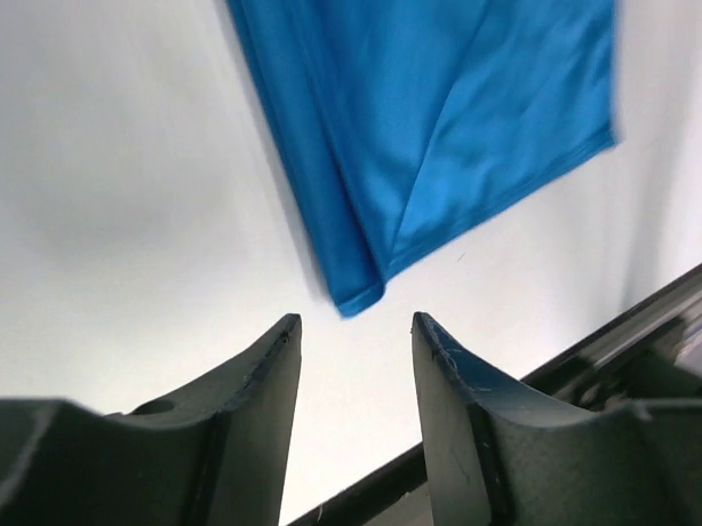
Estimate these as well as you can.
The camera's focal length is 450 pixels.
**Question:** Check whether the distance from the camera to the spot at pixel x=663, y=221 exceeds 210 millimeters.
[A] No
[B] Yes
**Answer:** B

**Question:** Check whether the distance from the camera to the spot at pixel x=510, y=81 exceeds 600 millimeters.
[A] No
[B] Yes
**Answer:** A

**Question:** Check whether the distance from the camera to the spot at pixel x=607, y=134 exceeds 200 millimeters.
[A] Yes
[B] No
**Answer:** A

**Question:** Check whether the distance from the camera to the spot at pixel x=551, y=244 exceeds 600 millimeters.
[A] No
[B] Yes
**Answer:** A

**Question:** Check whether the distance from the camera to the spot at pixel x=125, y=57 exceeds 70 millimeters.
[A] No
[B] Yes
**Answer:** B

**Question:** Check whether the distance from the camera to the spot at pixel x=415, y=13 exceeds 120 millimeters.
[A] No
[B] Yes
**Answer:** B

